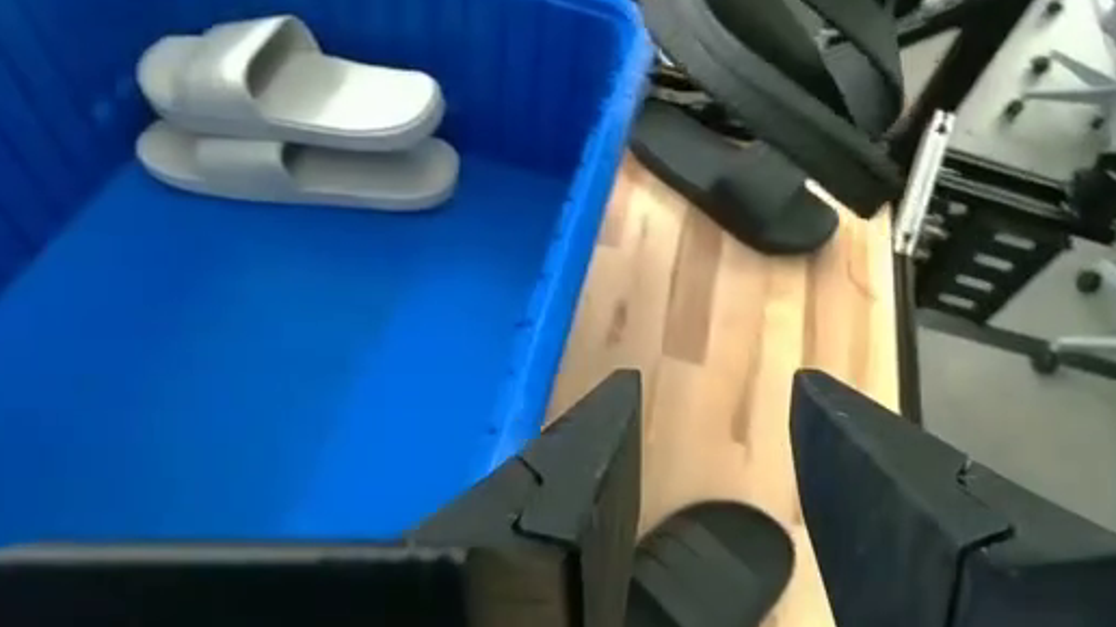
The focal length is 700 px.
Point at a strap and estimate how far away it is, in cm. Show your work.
Location: (245, 48)
Opposite edges: (205, 115), (281, 15)
Apparent size = √((281 − 205)² + (115 − 15)²) = 126 px
True size ≈ 10.1 cm
Distance = focal length × true size / apparent size = 700 × 10.1 / 126 = 56.1 cm
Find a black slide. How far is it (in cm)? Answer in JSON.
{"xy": [712, 561], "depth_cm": 46.2}
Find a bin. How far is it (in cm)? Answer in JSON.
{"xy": [264, 368], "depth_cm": 52.3}
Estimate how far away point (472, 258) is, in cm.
61.9
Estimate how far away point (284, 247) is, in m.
0.58
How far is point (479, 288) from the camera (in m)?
0.60
